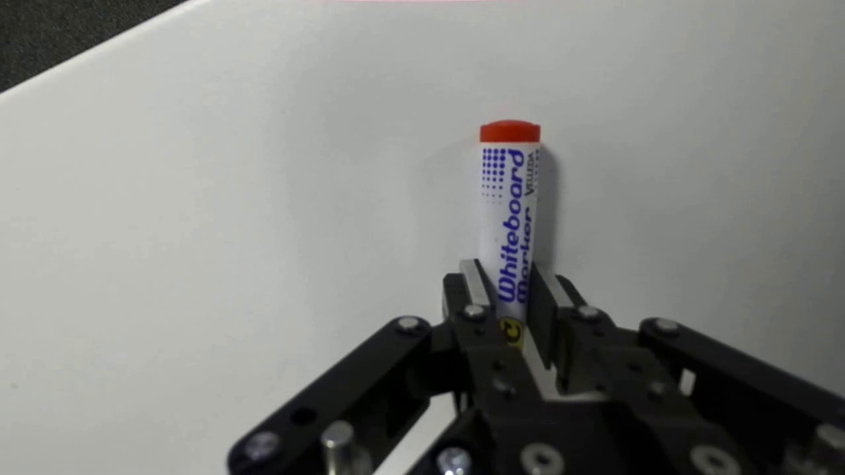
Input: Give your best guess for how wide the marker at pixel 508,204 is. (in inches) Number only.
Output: 0.7
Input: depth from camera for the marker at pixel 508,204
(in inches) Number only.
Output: 6.2
